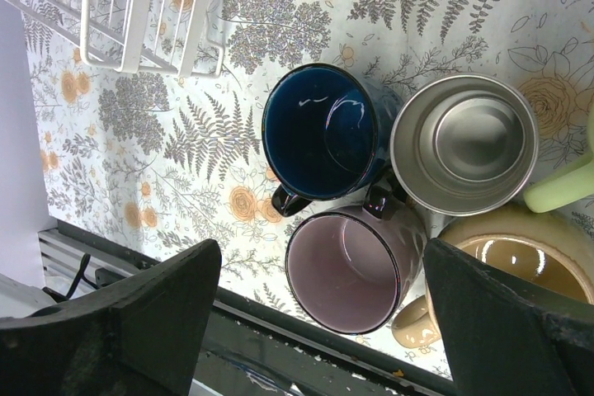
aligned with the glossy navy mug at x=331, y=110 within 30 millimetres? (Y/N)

N

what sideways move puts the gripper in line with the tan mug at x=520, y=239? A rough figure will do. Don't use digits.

Right: one hundred one millimetres

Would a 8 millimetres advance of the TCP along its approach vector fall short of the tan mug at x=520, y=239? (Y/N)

Y

